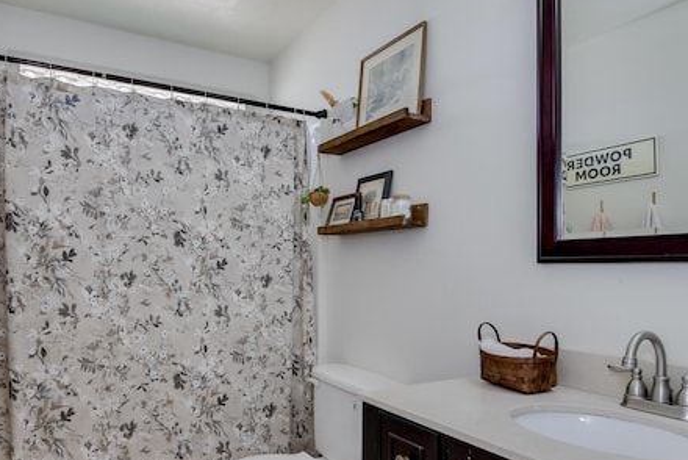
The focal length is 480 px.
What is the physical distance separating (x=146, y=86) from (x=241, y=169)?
1.73 feet

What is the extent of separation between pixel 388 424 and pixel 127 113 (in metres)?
1.65

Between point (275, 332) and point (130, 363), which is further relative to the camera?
point (275, 332)

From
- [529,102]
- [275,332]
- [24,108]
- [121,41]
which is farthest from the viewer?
[121,41]

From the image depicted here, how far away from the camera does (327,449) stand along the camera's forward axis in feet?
6.43

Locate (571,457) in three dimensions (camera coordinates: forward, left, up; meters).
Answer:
(0.82, -0.39, -0.39)

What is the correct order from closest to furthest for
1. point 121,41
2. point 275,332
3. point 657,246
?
point 657,246
point 275,332
point 121,41

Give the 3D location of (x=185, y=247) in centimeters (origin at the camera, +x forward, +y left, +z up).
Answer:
(208, 70, -8)

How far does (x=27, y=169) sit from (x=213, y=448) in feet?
4.57

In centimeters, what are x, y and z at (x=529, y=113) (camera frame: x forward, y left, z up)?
(150, -55, 34)

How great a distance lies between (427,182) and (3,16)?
2.31 metres

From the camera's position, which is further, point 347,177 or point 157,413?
point 347,177

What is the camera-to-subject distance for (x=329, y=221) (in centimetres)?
236

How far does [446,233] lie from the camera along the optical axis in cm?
176

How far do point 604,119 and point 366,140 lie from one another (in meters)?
0.96

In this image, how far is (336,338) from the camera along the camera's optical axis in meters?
2.35

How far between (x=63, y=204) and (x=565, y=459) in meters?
1.88

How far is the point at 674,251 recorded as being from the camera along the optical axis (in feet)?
3.78

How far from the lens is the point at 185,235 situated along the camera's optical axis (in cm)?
209

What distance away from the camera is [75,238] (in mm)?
1862

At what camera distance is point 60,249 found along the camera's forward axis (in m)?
1.83

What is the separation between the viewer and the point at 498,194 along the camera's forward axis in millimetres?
1582

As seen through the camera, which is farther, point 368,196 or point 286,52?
point 286,52
